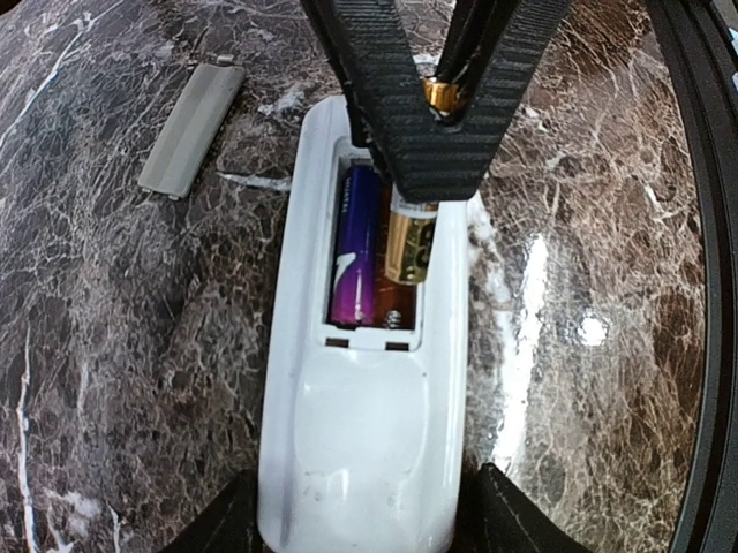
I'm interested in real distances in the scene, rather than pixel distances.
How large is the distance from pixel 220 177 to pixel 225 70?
45mm

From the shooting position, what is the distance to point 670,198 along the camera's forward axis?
4.65 inches

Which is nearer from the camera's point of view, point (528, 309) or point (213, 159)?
point (528, 309)

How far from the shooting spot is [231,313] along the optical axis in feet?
0.369

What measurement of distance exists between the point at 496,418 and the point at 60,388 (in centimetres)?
14.2

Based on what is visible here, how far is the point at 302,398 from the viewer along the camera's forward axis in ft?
0.279

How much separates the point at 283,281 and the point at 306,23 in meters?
0.126

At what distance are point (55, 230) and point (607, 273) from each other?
203 mm

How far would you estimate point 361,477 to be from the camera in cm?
7.9

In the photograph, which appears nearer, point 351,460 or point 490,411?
point 351,460

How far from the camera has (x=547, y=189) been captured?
12.1cm

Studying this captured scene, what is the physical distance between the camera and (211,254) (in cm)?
11.9

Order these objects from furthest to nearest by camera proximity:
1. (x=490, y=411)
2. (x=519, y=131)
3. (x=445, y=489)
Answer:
(x=519, y=131), (x=490, y=411), (x=445, y=489)

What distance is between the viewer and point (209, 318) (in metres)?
0.112

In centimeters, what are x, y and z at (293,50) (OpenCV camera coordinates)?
(-2.7, -9.5, 14.5)

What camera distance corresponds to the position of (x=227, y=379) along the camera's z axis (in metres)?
0.107

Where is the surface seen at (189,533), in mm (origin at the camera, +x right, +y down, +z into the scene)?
(-33, 49, 60)

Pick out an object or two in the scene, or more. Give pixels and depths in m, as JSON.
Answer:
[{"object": "remote control", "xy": [364, 438], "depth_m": 0.082}]
